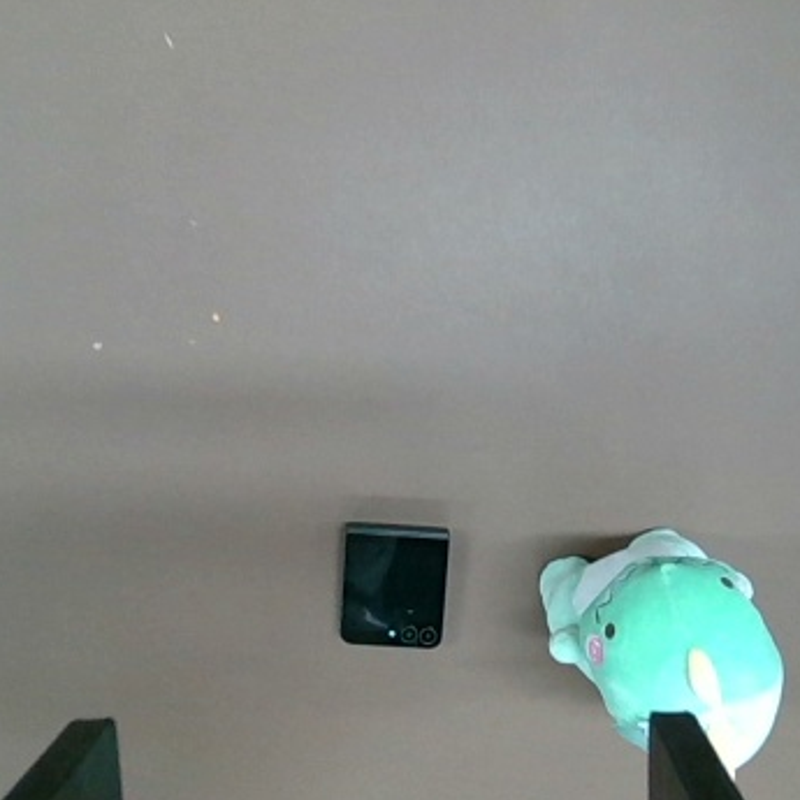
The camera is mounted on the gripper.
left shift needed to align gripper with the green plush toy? No.
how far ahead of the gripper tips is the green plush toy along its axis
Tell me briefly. 10.8 inches from the fingertips.
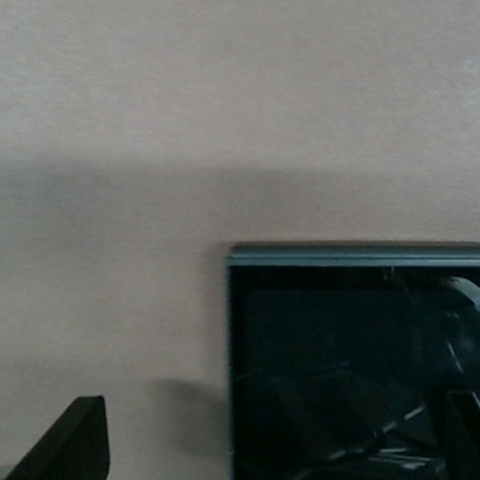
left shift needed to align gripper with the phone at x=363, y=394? No.
